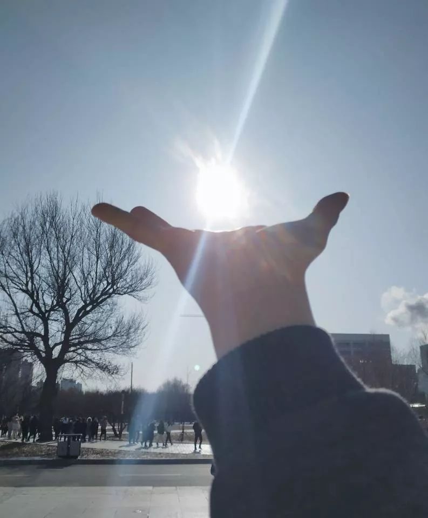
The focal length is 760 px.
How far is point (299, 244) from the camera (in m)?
0.51
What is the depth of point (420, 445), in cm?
49.4
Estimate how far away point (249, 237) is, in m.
0.51
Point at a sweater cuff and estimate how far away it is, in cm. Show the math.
Position in the image: (269, 382)
Edge pixels: (198, 416), (335, 352)
Size in pixels = √((335 − 198)² + (416 − 352)²) = 151 px
Actual size ≈ 10.0 cm
Depth = focal length × actual size / size in pixels = 760 × 10.0 / 151 = 50.3 cm
